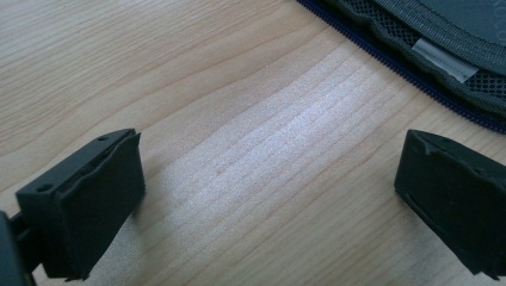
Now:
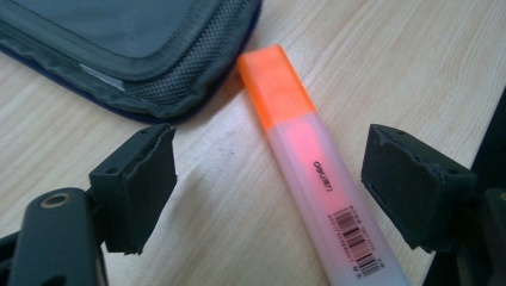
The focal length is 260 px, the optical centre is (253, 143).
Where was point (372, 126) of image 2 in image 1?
on the gripper
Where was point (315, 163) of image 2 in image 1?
out of view
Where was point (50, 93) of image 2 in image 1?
[364, 63]
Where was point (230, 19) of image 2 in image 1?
out of view
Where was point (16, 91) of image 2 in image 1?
[327, 51]
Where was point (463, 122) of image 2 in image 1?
out of view
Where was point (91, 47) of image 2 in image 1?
[443, 24]
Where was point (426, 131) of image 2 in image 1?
out of view
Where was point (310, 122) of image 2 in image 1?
out of view
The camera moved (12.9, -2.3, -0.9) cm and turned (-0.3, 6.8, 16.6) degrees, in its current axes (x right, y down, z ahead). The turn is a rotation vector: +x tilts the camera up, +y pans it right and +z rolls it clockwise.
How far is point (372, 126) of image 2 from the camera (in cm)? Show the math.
In image 1: it moves with the camera, so can't triangulate
Estimated depth: about 9.4 cm
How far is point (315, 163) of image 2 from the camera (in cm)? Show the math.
In image 1: out of view, so can't triangulate
Estimated depth: about 10.5 cm
